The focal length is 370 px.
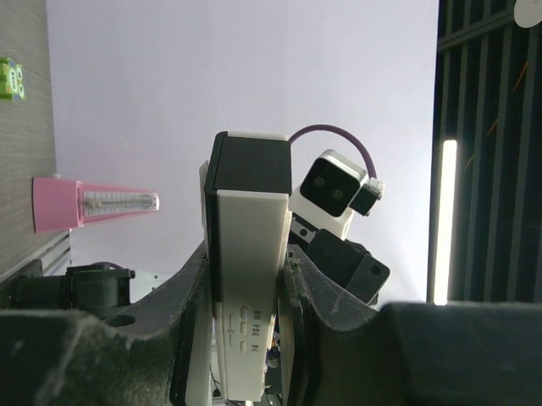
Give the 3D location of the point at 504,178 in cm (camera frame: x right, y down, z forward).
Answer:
(134.6, -14.0, 214.9)

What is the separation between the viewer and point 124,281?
507 mm

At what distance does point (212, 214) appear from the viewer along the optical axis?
100mm

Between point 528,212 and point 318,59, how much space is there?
1807 millimetres

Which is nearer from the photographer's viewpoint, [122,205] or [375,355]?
[375,355]

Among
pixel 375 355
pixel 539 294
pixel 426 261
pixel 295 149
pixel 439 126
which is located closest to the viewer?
pixel 375 355

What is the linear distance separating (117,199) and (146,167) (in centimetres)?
17.7

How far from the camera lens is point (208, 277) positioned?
11.0 cm

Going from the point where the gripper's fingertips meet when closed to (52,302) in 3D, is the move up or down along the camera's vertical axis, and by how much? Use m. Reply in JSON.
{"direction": "down", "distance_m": 0.117}

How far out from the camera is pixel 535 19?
1781mm

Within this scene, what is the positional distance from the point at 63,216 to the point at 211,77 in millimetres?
432

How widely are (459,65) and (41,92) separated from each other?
2471 millimetres

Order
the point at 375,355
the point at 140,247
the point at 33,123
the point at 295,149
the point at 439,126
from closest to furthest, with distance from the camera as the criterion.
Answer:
the point at 375,355 → the point at 33,123 → the point at 140,247 → the point at 295,149 → the point at 439,126

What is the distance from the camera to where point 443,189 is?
8.241 ft

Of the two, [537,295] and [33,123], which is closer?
[33,123]

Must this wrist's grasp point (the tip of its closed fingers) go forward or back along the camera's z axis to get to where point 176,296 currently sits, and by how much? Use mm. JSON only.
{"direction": "back", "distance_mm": 60}

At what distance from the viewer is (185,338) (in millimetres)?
71

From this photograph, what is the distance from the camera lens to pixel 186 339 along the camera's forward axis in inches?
2.80

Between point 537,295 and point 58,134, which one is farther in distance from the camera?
point 537,295

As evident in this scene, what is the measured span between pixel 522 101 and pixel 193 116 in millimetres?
2049

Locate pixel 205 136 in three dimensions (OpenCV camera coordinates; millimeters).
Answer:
(-151, -152, 830)

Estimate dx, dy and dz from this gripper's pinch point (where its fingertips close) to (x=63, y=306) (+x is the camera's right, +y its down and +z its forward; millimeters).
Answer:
(-275, 123, 337)

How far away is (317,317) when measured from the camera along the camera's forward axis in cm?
7.2

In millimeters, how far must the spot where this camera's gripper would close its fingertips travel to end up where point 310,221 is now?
164

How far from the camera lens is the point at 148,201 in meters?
0.66

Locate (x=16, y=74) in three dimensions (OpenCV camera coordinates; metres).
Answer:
(-0.349, -0.176, 0.485)

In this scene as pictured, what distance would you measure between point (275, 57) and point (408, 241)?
0.60 meters
